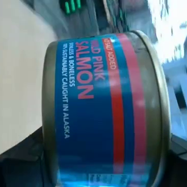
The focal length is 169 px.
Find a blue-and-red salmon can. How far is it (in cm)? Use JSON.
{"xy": [103, 104], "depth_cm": 6.3}
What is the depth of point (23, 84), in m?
0.503
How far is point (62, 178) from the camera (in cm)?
7.0
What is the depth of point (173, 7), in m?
3.388
